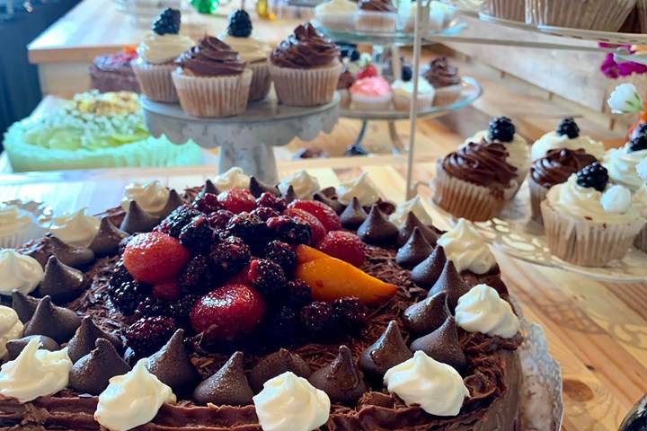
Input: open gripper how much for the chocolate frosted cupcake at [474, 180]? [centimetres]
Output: Around 6.7 centimetres
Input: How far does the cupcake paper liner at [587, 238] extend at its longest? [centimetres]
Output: Around 6.1 centimetres
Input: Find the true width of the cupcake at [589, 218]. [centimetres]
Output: Around 6.7 centimetres
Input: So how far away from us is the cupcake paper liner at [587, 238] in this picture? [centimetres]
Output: Around 70.7 centimetres
